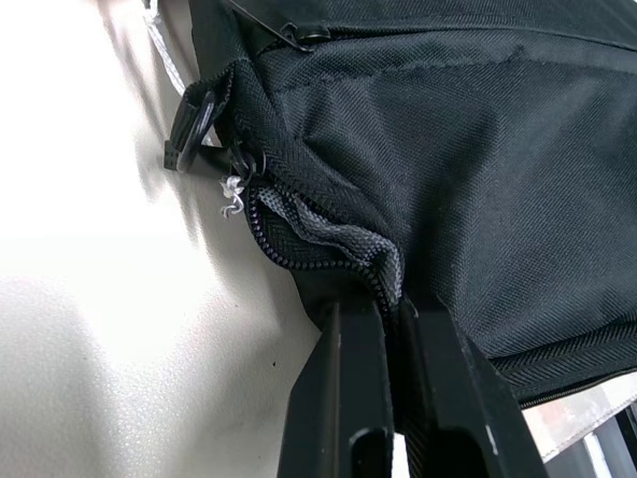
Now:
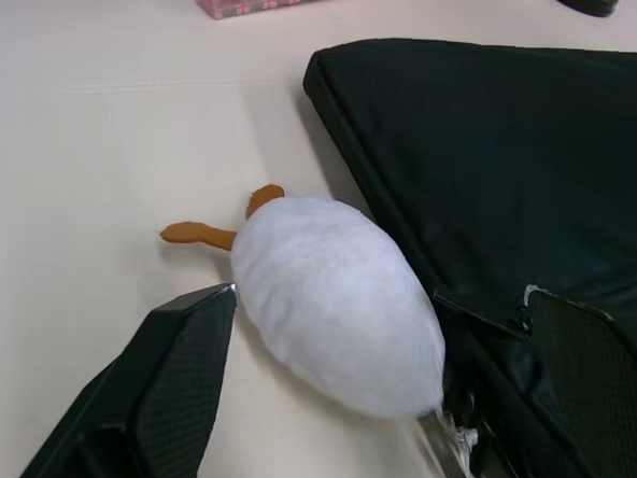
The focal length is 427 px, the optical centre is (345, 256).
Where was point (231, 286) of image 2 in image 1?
out of view
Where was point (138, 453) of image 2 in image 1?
on the gripper
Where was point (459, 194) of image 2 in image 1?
out of view
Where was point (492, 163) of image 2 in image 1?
out of view
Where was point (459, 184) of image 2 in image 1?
out of view
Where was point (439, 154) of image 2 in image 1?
out of view
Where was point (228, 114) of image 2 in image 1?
out of view
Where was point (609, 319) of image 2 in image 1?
on the gripper
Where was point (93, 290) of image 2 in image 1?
out of view
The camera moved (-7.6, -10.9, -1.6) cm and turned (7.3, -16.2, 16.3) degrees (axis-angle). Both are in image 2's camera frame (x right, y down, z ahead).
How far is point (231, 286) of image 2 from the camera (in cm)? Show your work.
Match in image 1: out of view, so can't triangulate
Estimated depth ~ 10.1 cm
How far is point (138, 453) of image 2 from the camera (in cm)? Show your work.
Match in image 1: it moves with the camera, so can't triangulate
Estimated depth ~ 5.8 cm
